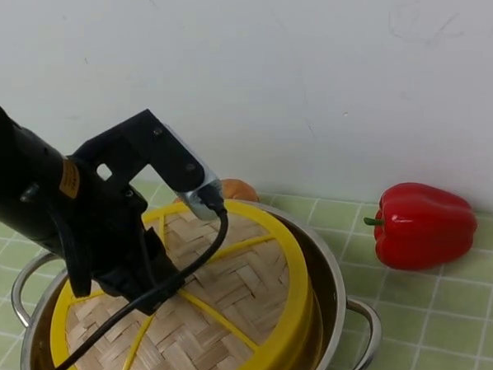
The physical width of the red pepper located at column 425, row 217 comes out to 8.9 centimetres.
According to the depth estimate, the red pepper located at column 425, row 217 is 65.4 centimetres from the camera.
